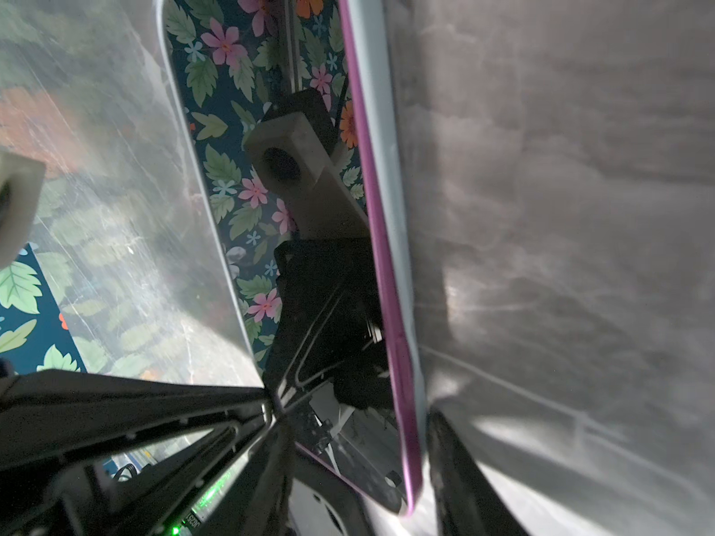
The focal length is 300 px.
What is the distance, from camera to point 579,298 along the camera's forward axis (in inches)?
2.44

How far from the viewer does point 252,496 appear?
64 millimetres

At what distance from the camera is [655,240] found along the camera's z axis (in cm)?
5.2

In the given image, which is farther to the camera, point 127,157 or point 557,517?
point 127,157

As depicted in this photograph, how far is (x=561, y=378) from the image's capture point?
0.07 metres

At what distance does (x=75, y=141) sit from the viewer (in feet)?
0.58

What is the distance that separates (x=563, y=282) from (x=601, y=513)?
5.9 centimetres

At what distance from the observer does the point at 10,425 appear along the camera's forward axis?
81 millimetres

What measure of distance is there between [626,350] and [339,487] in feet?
0.40

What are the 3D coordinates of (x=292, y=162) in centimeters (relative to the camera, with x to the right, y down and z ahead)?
(-1.9, -2.9, 8.7)

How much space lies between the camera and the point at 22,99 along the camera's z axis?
0.20 metres

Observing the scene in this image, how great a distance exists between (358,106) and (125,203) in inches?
6.53

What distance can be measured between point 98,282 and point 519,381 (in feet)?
1.04

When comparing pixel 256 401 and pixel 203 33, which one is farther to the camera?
pixel 256 401

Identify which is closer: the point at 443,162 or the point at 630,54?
the point at 630,54

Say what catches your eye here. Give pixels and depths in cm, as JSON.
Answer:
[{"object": "purple-edged glossy phone", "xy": [391, 325], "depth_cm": 8.0}]

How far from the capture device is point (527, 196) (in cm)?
6.0

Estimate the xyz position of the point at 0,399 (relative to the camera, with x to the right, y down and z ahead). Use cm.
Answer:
(-10.5, 3.6, 8.9)
